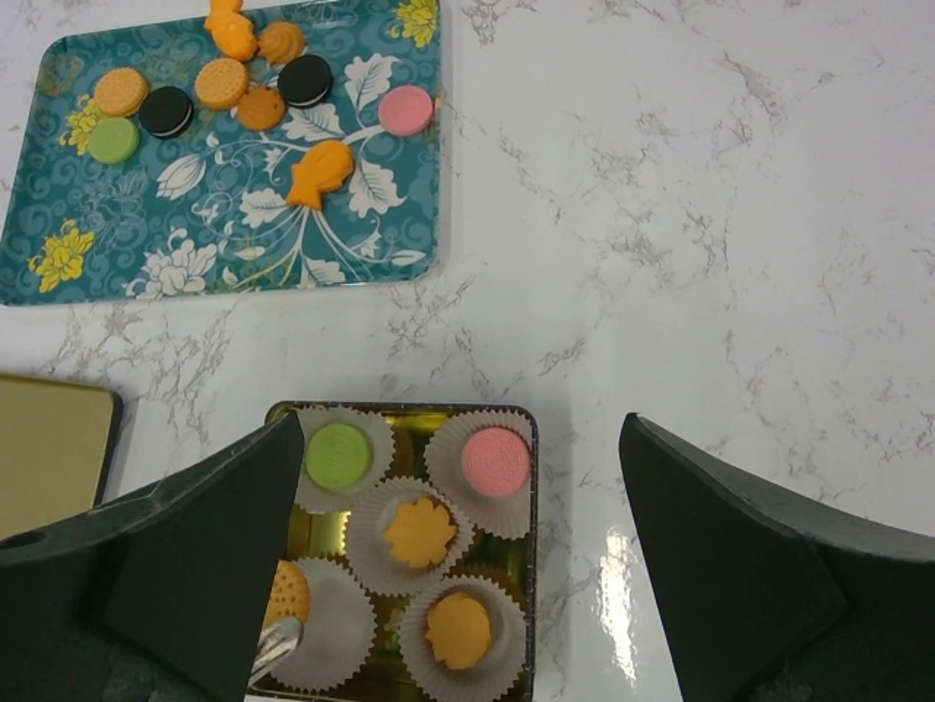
Prompt: Would lifting the tray near (x=190, y=218) straight up in the picture leave it on the left side of the image?
Response: Yes

Prompt: Would shoving the tray near (x=190, y=218) leftward bring it closer to the middle of the picture?
Response: No

